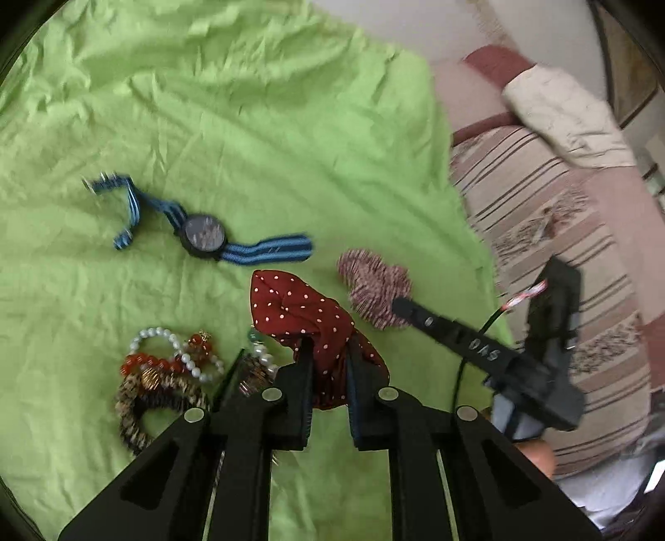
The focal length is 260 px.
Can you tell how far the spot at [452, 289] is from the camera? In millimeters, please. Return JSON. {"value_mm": 343}
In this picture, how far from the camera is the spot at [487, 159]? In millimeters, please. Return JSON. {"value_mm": 421}
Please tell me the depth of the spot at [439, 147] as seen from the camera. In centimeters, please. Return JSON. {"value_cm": 42}
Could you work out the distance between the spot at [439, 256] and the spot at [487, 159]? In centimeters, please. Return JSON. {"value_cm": 29}
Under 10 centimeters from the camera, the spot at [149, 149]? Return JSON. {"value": false}
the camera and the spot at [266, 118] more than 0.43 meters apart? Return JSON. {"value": false}
